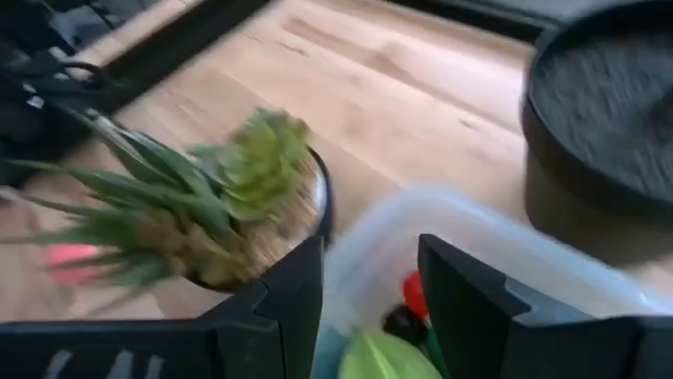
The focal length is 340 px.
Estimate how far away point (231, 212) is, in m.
0.178
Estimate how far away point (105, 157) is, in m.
0.338
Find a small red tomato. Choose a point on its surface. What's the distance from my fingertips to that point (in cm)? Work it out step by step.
Where the fingertips would meet: pixel (376, 247), depth ≈ 10.9 cm
Small red tomato: pixel (412, 288), depth ≈ 16.7 cm
Forward = object depth − fingertip depth = 16.7 − 10.9 = 5.8 cm
Right of the fingertips ≈ 2.4 cm
Down from the fingertips ≈ 3.0 cm
Straight-line distance = √(forward² + right² + down²) = √(5.8² + 2.4² + 3.0²) = 7.0 cm
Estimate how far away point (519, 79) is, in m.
0.286
